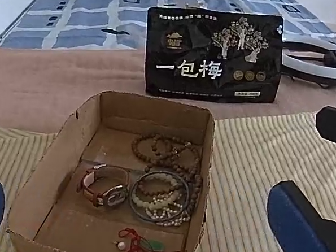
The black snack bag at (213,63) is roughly 15.3 centimeters across.
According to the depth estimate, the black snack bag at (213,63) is 57.6 centimeters from the camera.
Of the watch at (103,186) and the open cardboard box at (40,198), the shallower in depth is the open cardboard box.
